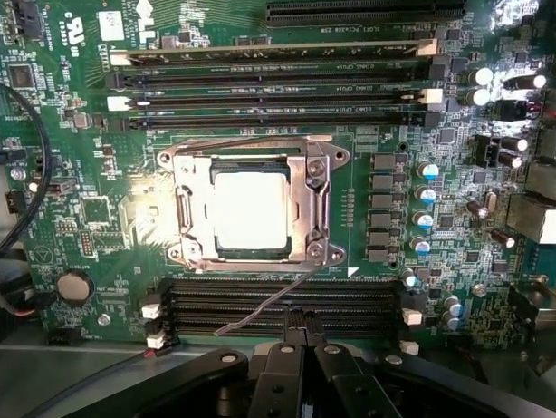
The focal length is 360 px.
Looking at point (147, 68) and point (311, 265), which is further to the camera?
point (311, 265)

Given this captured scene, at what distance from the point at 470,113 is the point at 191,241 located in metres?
0.161

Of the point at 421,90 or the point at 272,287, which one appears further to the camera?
the point at 272,287

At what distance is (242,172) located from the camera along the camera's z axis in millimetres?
187

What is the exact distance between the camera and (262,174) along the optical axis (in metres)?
0.186

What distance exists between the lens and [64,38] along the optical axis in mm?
180

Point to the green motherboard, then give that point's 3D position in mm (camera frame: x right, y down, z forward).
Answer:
(75, 219), at (-120, 6, 208)

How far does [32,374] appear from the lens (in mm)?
204

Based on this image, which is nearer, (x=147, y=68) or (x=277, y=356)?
(x=277, y=356)

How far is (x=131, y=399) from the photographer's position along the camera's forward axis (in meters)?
0.079

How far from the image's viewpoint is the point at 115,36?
178mm

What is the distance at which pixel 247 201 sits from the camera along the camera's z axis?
190 mm

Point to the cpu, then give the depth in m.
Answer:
[251,210], 0.191 m

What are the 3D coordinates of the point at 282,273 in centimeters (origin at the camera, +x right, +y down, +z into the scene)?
(0.2, 3.8, 20.9)

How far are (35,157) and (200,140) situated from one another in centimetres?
9.7

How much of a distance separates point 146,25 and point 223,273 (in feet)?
0.453

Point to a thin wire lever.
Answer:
(269, 303)

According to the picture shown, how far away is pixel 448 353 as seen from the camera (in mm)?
214

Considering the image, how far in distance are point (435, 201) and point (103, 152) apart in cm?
18.2

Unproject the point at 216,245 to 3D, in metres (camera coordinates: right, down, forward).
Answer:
(-0.035, 0.020, 0.201)
